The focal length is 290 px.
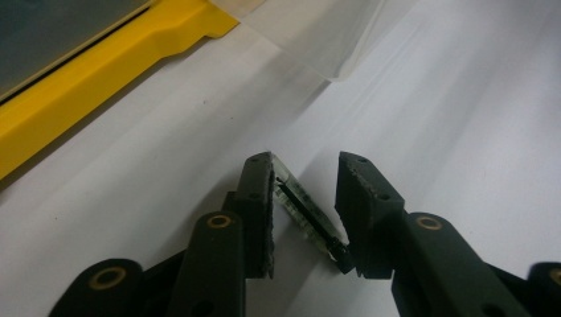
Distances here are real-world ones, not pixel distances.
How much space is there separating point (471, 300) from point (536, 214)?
0.109 metres

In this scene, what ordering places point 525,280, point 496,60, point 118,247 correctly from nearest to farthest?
1. point 525,280
2. point 118,247
3. point 496,60

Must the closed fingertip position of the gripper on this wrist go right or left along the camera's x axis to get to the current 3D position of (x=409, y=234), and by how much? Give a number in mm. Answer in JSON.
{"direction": "right", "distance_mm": 19}

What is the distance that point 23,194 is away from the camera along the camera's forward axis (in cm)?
10.9

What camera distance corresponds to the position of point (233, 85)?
13.6cm

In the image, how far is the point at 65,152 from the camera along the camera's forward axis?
11.7 cm

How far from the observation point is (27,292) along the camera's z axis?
0.318 feet

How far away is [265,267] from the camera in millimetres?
78

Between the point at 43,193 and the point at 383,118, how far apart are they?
14.6cm

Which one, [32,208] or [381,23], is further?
[381,23]

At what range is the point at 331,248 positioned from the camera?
10.4 centimetres

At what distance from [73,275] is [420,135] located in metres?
0.151

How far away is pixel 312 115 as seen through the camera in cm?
13.3

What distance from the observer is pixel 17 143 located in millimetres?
97

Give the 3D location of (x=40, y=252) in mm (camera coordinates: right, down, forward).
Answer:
(-86, 34, 102)

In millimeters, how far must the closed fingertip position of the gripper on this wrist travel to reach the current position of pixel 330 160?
18

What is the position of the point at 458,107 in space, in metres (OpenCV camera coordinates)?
(0.088, -0.025, 0.142)

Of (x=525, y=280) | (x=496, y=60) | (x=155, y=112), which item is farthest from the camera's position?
(x=496, y=60)

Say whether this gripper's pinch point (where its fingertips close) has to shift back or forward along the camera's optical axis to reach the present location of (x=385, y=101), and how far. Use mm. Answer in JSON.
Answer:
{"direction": "forward", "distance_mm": 26}

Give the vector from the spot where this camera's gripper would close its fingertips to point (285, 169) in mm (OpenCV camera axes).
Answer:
(-8, -3, -3)

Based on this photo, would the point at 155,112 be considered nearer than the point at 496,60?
Yes

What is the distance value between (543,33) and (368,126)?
132 millimetres

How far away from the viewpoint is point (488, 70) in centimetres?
15.3

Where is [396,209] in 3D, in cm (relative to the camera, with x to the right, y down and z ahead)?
(2.9, 1.3, 7.1)

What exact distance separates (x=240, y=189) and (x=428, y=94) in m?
0.115

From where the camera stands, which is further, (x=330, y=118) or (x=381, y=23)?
(x=381, y=23)

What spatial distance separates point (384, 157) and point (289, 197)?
0.048 m
